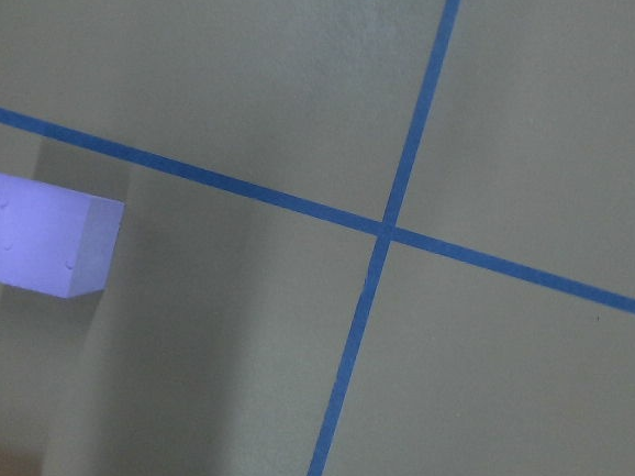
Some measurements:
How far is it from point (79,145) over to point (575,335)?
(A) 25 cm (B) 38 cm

B

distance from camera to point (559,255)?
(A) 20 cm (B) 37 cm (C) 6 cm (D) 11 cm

B

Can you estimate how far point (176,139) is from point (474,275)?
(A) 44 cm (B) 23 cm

B

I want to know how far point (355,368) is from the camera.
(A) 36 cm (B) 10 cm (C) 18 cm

A

